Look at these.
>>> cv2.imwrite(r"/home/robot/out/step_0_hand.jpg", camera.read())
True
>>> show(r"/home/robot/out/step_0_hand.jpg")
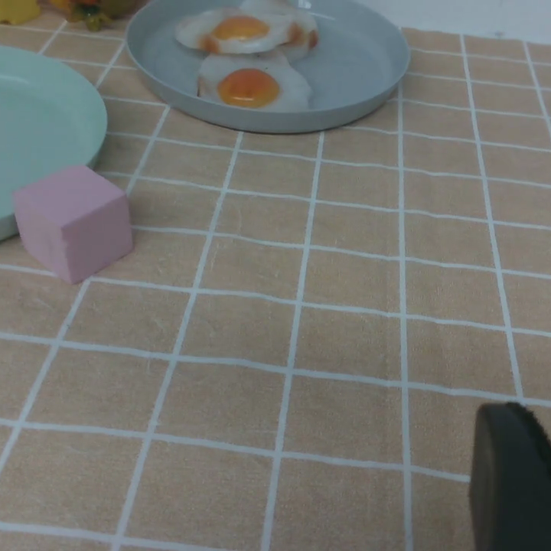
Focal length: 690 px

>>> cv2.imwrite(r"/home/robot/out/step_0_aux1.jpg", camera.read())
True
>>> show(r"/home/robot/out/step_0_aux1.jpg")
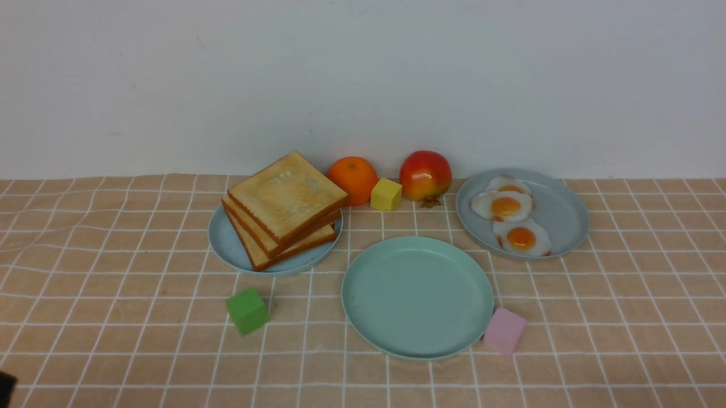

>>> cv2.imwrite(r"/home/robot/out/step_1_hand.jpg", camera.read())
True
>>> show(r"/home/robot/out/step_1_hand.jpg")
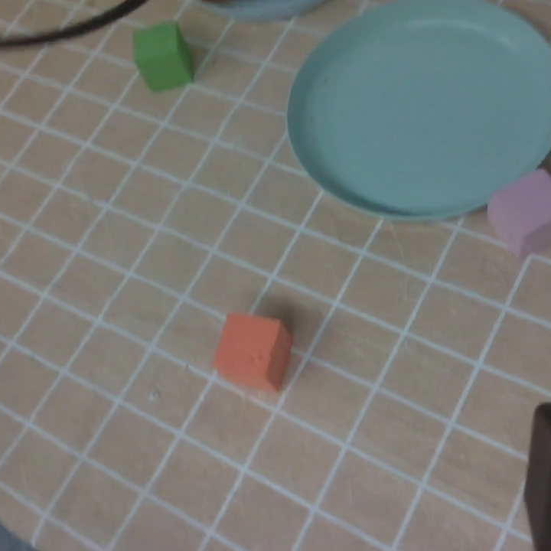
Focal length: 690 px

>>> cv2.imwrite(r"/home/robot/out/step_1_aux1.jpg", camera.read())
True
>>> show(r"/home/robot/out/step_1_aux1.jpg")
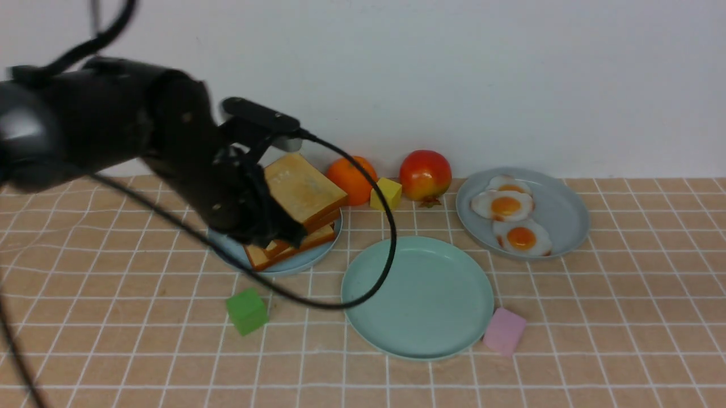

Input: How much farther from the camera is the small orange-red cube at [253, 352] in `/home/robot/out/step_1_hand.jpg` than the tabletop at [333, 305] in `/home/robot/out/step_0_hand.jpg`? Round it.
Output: 0.09 m
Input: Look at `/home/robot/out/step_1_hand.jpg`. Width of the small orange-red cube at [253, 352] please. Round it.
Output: roughly 0.05 m
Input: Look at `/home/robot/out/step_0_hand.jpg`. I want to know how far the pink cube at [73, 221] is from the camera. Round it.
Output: roughly 0.29 m
